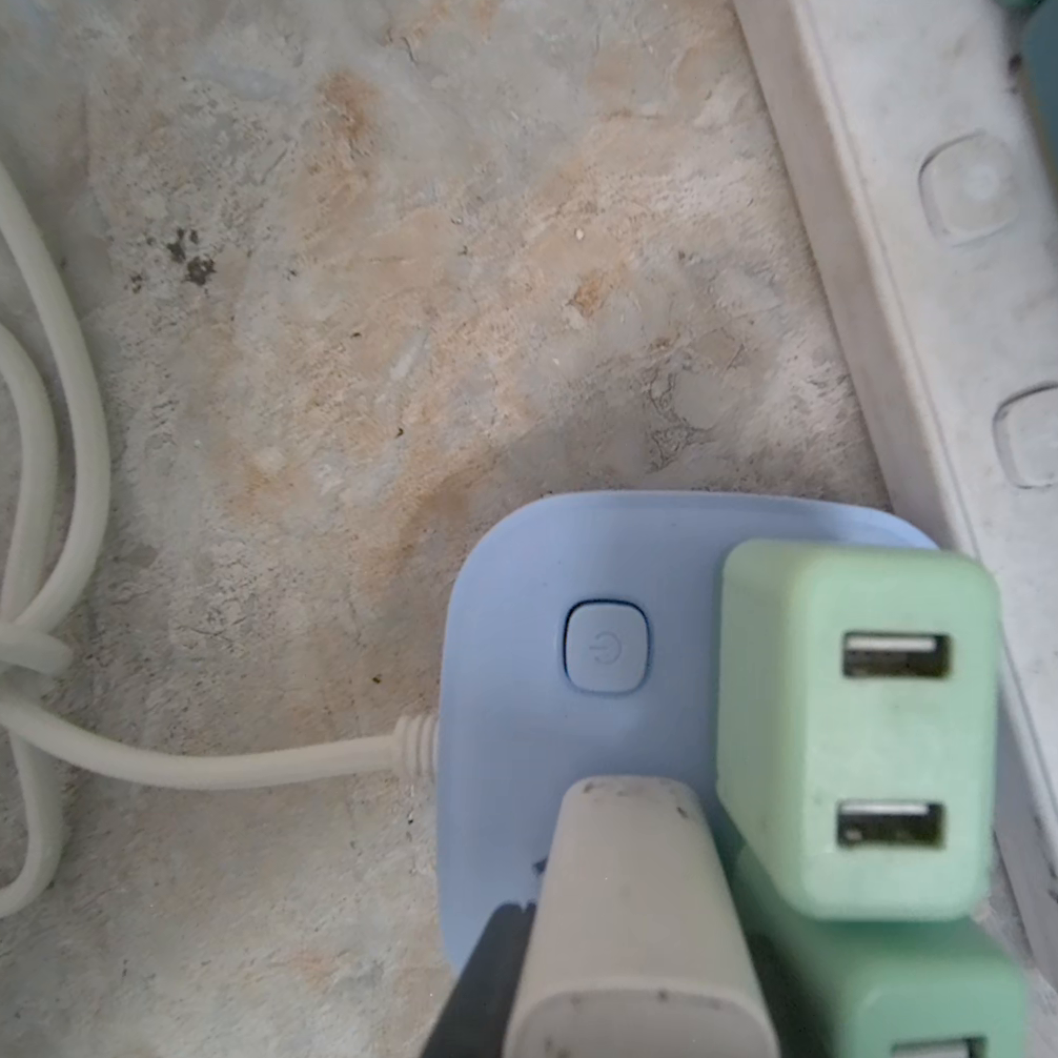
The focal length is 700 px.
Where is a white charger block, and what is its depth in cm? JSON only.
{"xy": [643, 1042], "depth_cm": 6.4}
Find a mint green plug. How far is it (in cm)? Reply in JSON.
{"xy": [860, 635], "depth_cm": 8.5}
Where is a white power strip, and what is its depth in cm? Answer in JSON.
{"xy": [881, 39], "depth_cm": 12.1}
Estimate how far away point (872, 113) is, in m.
0.122
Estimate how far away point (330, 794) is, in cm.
15.3
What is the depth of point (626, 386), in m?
0.149
